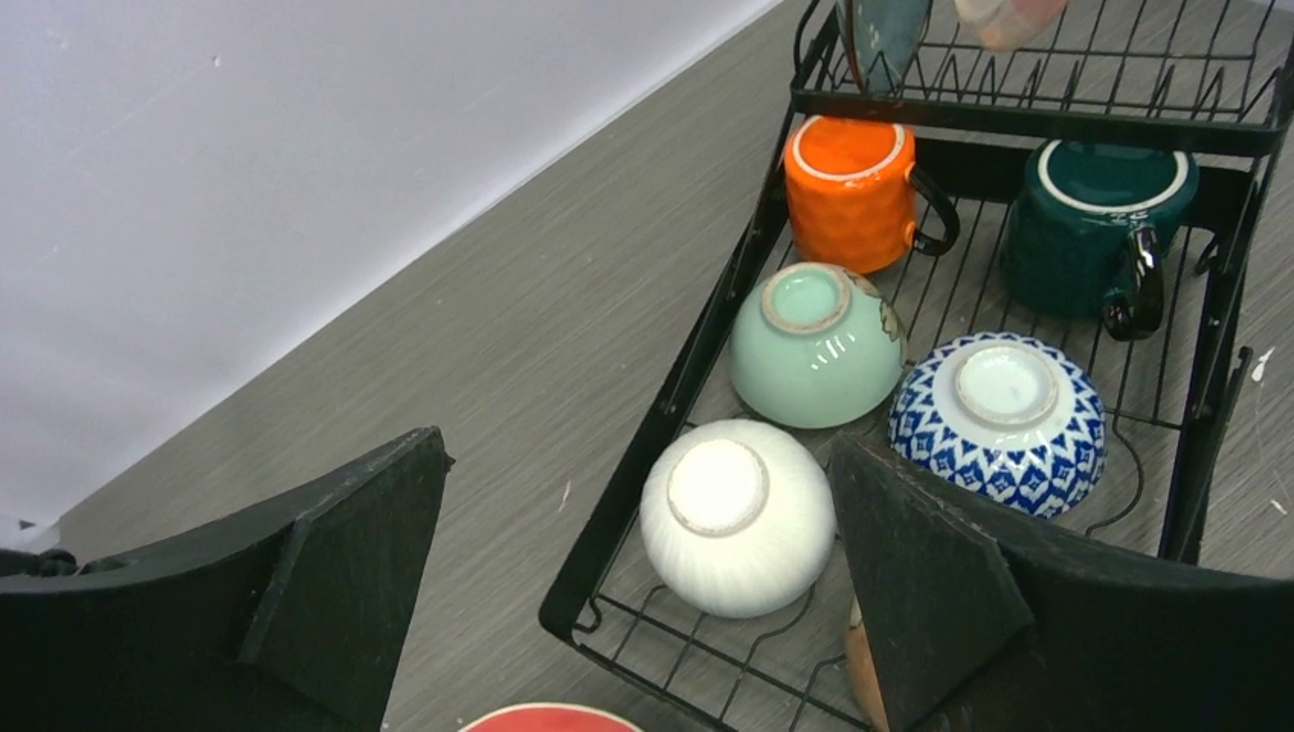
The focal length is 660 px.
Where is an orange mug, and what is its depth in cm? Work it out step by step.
Position in the image: (855, 179)
Edges: (787, 200), (936, 186)
Size in the image = √((936 − 787)² + (200 − 186)²) = 150 px
Actual size ≈ 9.2 cm
Distance = focal length × actual size / size in the image = 660 × 9.2 / 150 = 40.5 cm
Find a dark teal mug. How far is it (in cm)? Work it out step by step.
Position in the image: (1097, 212)
Edges: (1072, 317), (1118, 146)
Size in the image = √((1118 − 1072)² + (317 − 146)²) = 177 px
Actual size ≈ 10.0 cm
Distance = focal length × actual size / size in the image = 660 × 10.0 / 177 = 37.3 cm
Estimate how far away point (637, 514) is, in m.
0.435
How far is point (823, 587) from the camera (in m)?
0.400
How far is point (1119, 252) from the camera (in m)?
0.355
